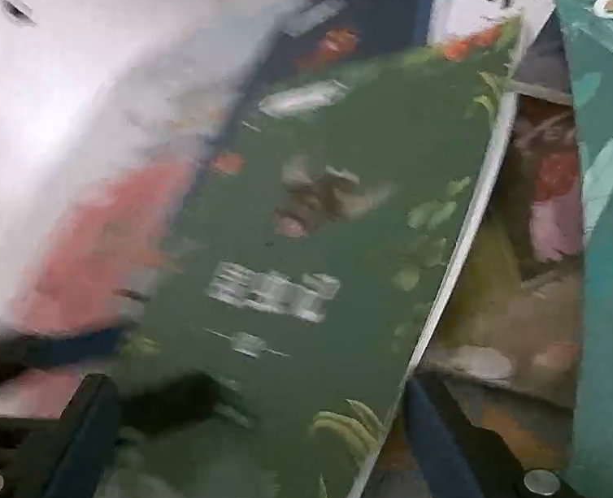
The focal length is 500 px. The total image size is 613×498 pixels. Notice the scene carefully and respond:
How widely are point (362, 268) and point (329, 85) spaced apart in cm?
12.4

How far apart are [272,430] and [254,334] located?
0.04 meters

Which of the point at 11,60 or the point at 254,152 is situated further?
the point at 11,60

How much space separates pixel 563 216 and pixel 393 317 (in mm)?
58

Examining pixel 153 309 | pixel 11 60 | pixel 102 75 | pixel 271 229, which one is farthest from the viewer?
pixel 102 75

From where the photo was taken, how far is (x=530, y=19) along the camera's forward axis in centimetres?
19.0

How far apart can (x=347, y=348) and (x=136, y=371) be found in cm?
11.7

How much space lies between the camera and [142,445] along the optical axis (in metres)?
0.19

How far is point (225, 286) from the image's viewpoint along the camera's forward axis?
0.682ft

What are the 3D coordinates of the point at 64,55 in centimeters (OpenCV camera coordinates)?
(-83.7, -69.1, 152.3)

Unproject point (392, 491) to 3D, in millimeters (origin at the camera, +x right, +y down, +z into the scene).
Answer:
(25, 67, 127)

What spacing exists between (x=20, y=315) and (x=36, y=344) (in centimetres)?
20.3

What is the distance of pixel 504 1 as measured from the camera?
21.1 centimetres

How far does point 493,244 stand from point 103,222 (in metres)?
0.32

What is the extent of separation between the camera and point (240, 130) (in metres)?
0.29

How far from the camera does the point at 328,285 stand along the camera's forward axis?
16.7 cm

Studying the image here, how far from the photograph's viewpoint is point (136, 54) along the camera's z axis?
1.73m

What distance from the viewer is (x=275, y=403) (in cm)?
15.4

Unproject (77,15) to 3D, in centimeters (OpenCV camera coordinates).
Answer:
(-81.1, -86.1, 154.0)

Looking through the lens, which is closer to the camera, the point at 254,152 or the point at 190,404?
the point at 190,404

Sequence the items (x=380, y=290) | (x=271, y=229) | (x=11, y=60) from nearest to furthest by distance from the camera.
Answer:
(x=380, y=290)
(x=271, y=229)
(x=11, y=60)

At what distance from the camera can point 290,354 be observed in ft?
0.53

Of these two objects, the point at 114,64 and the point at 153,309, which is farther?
the point at 114,64
